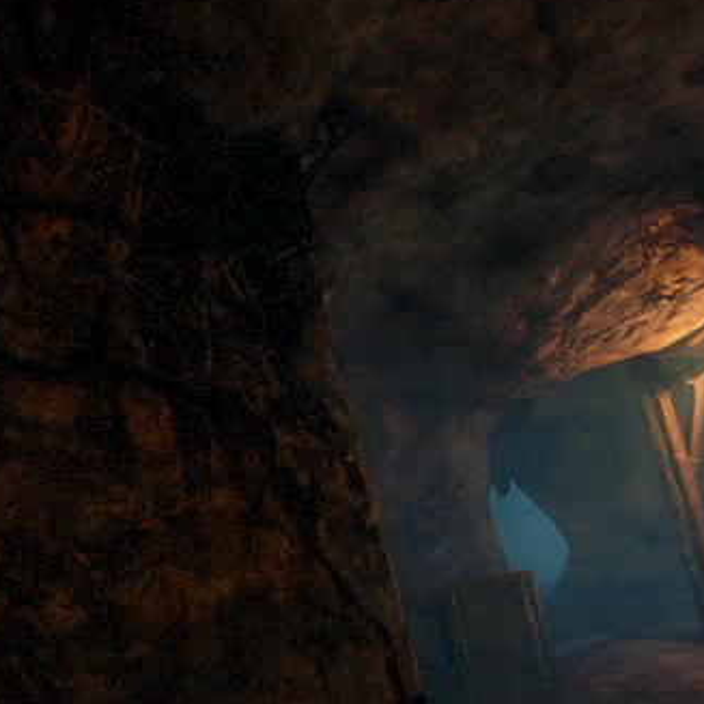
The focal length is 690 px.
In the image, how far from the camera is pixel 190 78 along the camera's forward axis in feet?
9.67

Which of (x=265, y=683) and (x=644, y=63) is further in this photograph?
(x=644, y=63)

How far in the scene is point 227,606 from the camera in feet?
8.37

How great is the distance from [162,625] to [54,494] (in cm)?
64

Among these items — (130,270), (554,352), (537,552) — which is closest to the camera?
(130,270)

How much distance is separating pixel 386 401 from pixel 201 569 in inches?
403

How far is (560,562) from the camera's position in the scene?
25.6 m

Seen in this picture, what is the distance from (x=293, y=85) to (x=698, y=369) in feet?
30.8

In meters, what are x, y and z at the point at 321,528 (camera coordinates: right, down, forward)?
(-0.14, 0.77, 2.89)

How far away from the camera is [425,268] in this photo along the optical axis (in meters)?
7.39

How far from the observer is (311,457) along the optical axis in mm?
3072

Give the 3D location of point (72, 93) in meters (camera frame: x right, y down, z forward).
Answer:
(-1.01, -0.90, 2.60)

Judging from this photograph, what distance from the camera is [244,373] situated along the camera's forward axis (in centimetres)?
308

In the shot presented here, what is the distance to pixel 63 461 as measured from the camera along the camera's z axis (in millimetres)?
2453

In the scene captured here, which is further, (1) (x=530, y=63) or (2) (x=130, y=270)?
(1) (x=530, y=63)

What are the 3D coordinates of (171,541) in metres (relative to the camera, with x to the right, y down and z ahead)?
(-0.71, 0.74, 2.57)

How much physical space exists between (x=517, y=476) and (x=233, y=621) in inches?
715

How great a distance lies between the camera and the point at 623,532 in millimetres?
17904

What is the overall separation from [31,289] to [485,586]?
7.37 m

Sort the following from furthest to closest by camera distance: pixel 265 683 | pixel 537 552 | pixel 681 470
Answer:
pixel 537 552, pixel 681 470, pixel 265 683

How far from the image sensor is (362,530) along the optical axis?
309cm

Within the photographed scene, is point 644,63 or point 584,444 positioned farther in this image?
point 584,444

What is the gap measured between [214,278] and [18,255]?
3.00 ft
